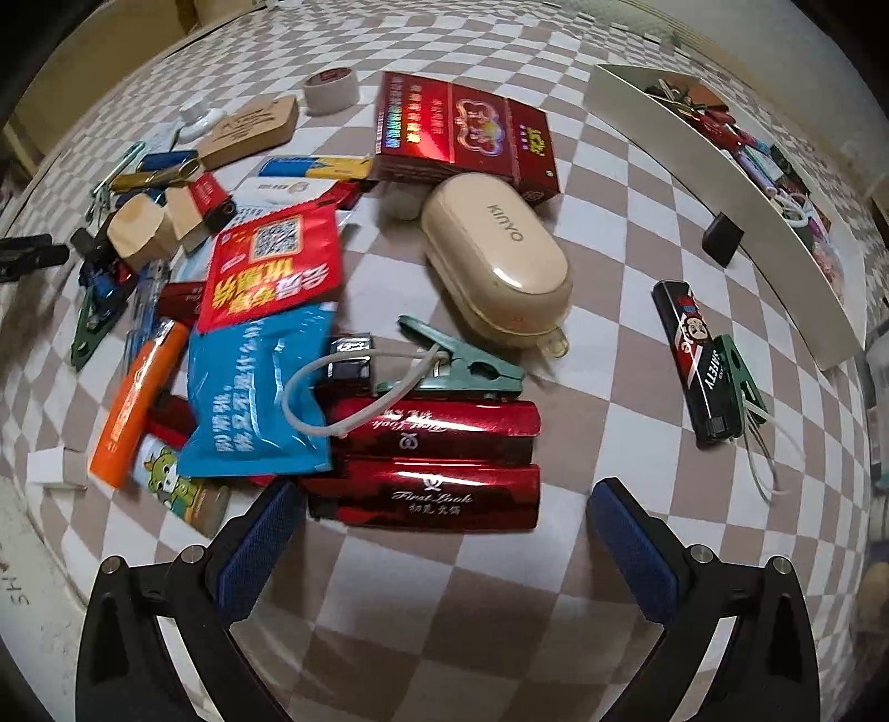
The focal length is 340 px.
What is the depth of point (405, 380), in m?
0.113
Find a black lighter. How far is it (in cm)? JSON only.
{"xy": [698, 361], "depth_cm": 12.4}
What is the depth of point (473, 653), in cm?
9.4
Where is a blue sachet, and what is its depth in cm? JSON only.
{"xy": [253, 389], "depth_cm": 9.9}
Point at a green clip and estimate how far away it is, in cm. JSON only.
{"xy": [464, 370], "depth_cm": 12.1}
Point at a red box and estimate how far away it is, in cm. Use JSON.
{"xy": [464, 131], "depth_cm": 12.2}
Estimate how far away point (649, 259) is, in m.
0.155
